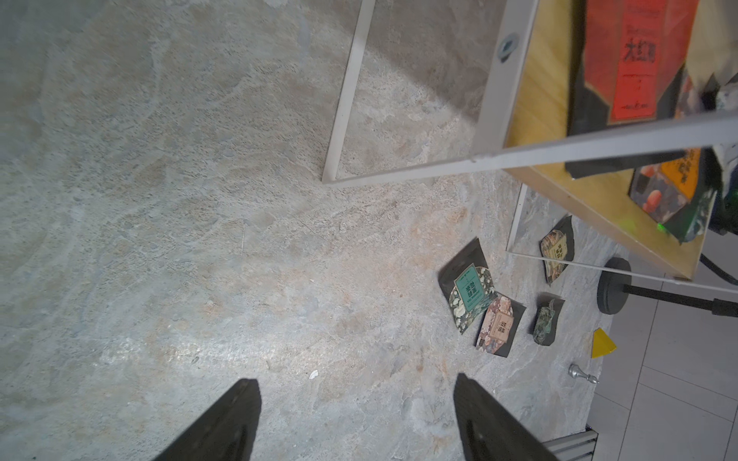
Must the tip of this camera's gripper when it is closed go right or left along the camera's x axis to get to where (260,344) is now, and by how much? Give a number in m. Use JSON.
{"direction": "left", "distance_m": 0.082}

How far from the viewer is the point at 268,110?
195 millimetres

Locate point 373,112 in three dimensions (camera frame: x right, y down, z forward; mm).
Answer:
(12, -111, 235)

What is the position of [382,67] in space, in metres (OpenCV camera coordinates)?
(0.021, -0.149, 0.234)

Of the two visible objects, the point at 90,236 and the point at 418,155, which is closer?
the point at 90,236

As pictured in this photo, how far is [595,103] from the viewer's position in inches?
4.03

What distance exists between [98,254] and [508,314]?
17.39 inches

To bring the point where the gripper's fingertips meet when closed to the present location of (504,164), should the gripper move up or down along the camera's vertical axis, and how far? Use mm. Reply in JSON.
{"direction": "up", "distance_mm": 75}

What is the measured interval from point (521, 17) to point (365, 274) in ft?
0.657

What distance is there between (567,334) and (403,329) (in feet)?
1.286

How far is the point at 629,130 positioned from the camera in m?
0.061

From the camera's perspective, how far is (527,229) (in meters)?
0.373

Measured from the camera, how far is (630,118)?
111 millimetres

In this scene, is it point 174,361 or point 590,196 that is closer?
point 590,196

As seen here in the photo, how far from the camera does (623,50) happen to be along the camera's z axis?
102 millimetres

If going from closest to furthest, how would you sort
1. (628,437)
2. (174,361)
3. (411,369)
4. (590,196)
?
(590,196)
(174,361)
(411,369)
(628,437)

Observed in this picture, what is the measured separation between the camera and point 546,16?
0.089 metres

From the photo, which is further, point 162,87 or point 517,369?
point 517,369

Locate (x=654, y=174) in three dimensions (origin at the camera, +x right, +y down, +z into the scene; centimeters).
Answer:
(16.2, -3.5, 14.2)

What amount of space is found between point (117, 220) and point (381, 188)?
19.8cm

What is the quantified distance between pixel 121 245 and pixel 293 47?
177 millimetres

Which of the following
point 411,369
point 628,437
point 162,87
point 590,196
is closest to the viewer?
point 590,196

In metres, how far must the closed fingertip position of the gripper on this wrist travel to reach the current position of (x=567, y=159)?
0.096

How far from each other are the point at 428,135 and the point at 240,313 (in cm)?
23.6

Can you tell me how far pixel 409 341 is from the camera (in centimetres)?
29.3

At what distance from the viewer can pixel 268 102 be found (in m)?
0.195

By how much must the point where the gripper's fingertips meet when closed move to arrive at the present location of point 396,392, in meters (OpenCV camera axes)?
(0.043, 0.110, 0.199)
